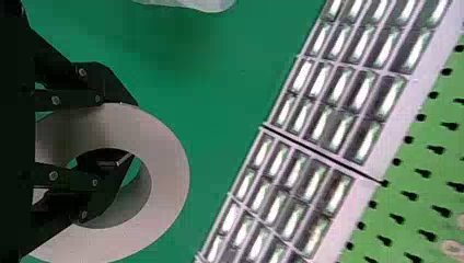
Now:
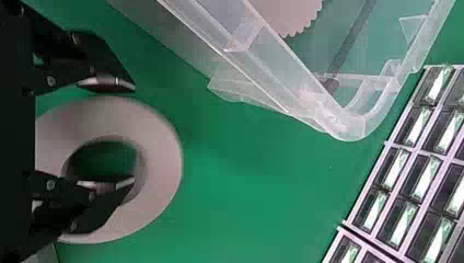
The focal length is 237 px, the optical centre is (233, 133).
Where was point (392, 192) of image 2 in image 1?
[299, 94]
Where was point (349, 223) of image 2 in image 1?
[268, 122]
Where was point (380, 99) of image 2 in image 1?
out of view
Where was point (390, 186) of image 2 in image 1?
[298, 90]
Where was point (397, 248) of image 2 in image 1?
[298, 134]
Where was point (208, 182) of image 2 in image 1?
[135, 79]
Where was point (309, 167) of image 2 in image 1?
[227, 72]
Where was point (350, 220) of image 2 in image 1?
[269, 120]
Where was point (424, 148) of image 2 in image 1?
[323, 57]
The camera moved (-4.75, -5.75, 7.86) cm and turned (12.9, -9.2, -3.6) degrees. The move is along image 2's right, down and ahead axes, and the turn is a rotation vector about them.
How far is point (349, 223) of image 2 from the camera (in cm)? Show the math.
Match in image 1: (268, 122)
Lens distortion: small
Corrected for the turn = (268, 122) rotated by (-12.9, 9.2, 3.6) degrees = (308, 180)
Parallax in y = 180 − 223 = -43 px
Pixels from centre = 180 − 133 = 47 px
Depth = (focal length × move down − pixels from centre × move ahead) / parallax = (237 × (-5.75) − 47 × 7.86) / (-43) = (-1362.75 − 369.42) / (-43) = -1732.17 / (-43) = 40.3 cm
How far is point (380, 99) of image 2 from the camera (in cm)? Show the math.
Match in image 1: out of view, so can't triangulate
Depth ≈ 13.7 cm
